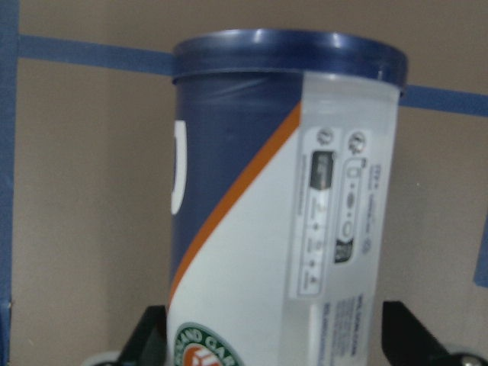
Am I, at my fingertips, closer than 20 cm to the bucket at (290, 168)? yes
